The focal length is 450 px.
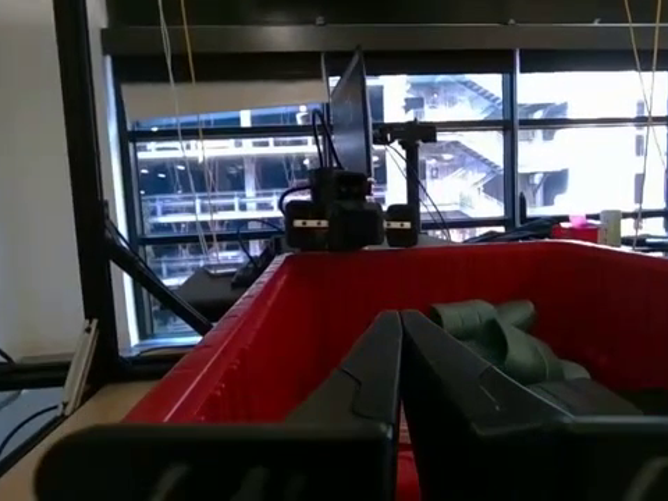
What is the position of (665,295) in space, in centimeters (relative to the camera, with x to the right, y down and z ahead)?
(36.5, 5.0, 46.8)

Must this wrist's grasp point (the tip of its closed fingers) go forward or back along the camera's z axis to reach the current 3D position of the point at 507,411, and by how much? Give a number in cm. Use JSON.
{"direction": "back", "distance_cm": 4.9}

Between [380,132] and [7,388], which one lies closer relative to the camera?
[7,388]

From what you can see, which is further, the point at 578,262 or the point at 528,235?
the point at 528,235

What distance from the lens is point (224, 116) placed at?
159.77 inches

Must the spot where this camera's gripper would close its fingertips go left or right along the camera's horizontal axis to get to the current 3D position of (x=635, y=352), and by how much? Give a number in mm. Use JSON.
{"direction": "right", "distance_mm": 349}

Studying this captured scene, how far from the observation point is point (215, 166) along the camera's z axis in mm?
4076

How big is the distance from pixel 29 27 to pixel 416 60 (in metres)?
3.01

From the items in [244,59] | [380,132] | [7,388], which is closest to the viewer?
[7,388]

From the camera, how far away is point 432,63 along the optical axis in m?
4.03

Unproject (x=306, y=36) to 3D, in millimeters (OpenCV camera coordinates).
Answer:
(-230, -1855, 3926)

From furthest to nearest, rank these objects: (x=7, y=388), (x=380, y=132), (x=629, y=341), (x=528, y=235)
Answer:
(x=528, y=235)
(x=380, y=132)
(x=7, y=388)
(x=629, y=341)

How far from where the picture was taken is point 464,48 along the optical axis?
3928 mm

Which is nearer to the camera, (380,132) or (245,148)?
(380,132)

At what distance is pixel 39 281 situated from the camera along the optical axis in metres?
3.34

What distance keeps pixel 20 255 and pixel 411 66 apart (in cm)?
346.6

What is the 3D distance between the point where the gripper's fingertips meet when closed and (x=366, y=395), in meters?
0.05

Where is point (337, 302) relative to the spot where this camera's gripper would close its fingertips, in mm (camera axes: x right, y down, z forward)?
(-11, 57, 550)

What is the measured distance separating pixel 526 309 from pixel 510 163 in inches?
151.94

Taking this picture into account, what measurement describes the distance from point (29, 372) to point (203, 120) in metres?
3.60

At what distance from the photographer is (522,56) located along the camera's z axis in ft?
13.25

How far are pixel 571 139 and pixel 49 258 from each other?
14.779 feet

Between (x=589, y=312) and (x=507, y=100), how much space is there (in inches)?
156.98

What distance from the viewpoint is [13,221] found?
332.6cm

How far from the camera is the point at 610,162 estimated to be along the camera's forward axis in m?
4.14

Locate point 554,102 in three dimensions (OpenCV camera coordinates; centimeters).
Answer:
(207.2, -139.1, 408.7)

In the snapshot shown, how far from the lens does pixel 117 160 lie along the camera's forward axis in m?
4.01
